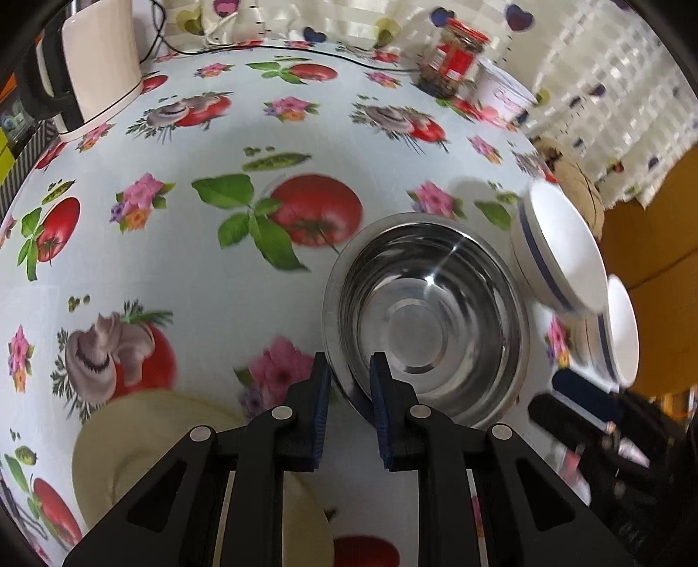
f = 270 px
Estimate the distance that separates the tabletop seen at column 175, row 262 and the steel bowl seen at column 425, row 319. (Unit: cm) roughly 16.2 cm
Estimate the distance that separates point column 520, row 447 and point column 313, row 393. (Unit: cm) roughly 6.8 cm
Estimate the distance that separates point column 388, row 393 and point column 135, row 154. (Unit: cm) roughly 27.7 cm
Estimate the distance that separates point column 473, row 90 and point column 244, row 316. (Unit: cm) roughly 46.5 cm
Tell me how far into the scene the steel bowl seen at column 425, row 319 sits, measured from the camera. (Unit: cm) Roughly 15.7 cm from the viewpoint.
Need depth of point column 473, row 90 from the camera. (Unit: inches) 12.2 in, roughly.
